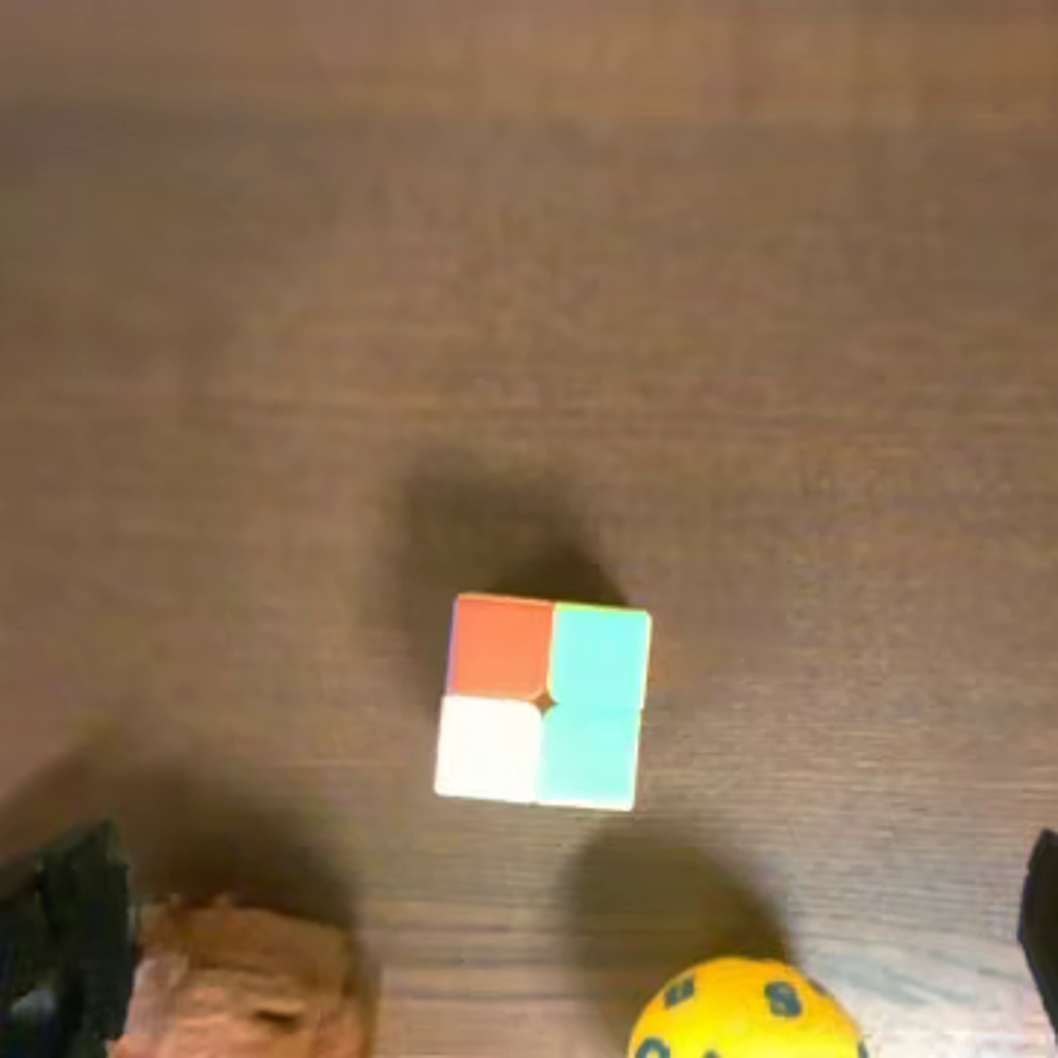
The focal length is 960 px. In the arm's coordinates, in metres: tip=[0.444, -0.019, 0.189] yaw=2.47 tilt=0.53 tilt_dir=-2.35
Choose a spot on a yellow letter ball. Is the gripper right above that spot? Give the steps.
Yellow letter ball: pixel (739, 1009)
Spot straight below the gripper: (556, 722)
Gap right in the image ≈ 0.047 m
Gap up in the image ≈ -0.072 m
Image right, in the arm's axes = (cos(yaw), sin(yaw)) = (cos(2.47), sin(2.47)) = (-0.783, 0.622)
Image up, in the arm's axes = (-sin(yaw), cos(yaw)) = (-0.622, -0.783)
Move = gap right × image right + gap up × image up = 0.047 × (-0.783, 0.622) + (-0.072) × (-0.622, -0.783) = (0.008, 0.086) m
Goal = tip + move = (0.444, -0.019) + (0.008, 0.086) = (0.452, 0.067) m
Length of the move = √(0.008² + 0.086²) = 0.086 m
Lined up (within 0.02 m)? 0.086 ≥ 0.02, so no
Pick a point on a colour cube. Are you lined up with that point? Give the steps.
Colour cube: pixel (545, 695)
Spot straight below the gripper: (556, 722)
Gap right in the image ≈ -0.003 m
Gap up in the image ≈ 0.007 m
Image right, in the arm's axes = (cos(yaw), sin(yaw)) = (cos(2.47), sin(2.47)) = (-0.783, 0.622)
Image up, in the arm's axes = (-sin(yaw), cos(yaw)) = (-0.622, -0.783)
Move = gap right × image right + gap up × image up = -0.003 × (-0.783, 0.622) + 0.007 × (-0.622, -0.783) = (-0.002, -0.007) m
Goal = tip + move = (0.444, -0.019) + (-0.002, -0.007) = (0.442, -0.026) m
Length of the move = √((-0.002)² + (-0.007)²) = 0.007 m
Lined up (within 0.02 m)? 0.007 < 0.02, so yes
